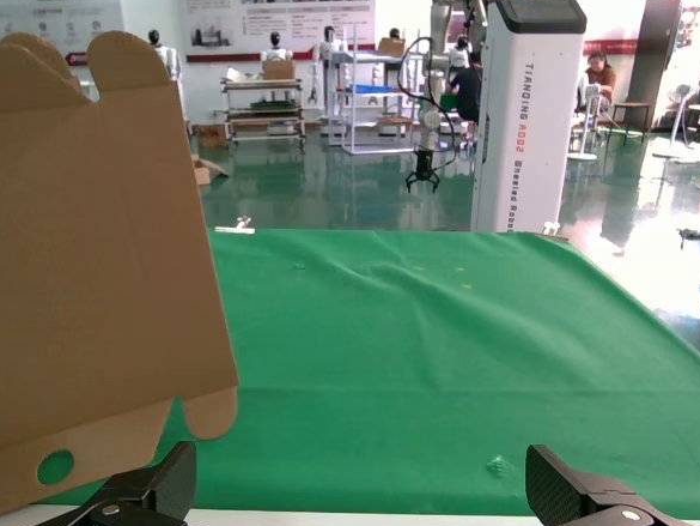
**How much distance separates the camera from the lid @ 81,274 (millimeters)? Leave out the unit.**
402

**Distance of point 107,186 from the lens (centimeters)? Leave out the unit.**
38.2

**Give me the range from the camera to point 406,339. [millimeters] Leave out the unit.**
676

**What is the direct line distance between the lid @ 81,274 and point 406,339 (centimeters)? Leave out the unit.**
42.8

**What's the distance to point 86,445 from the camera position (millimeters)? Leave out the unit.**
439

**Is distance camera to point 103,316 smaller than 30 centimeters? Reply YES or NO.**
NO

